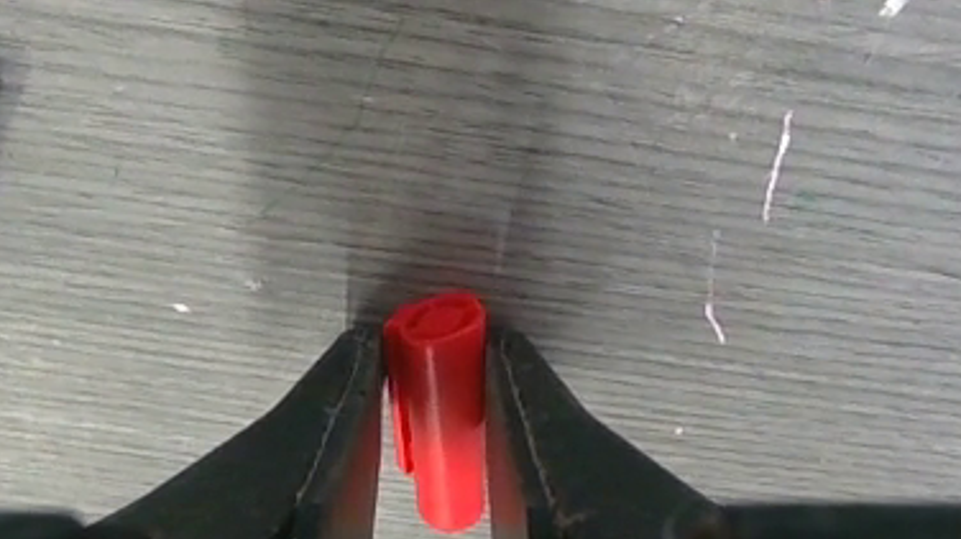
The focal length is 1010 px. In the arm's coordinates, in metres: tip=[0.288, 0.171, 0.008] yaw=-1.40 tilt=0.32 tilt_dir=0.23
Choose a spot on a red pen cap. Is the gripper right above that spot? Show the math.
Red pen cap: at (435, 333)
Spot straight below the gripper: (431, 348)
Gap right in the picture ≈ 0.002 m
Gap up in the picture ≈ 0.009 m
Picture right, in the arm's axes = (cos(yaw), sin(yaw)) = (cos(-1.40), sin(-1.40)) = (0.170, -0.985)
Picture up, in the arm's axes = (-sin(yaw), cos(yaw)) = (0.985, 0.170)
Move = gap right × picture right + gap up × picture up = 0.002 × (0.170, -0.985) + 0.009 × (0.985, 0.170) = (0.009, 0.000) m
Goal = tip + move = (0.288, 0.171) + (0.009, 0.000) = (0.297, 0.171) m
Distance to move = √(0.009² + 0.000²) = 0.009 m
Lined up (within 0.02 m)? 0.009 < 0.02, so yes
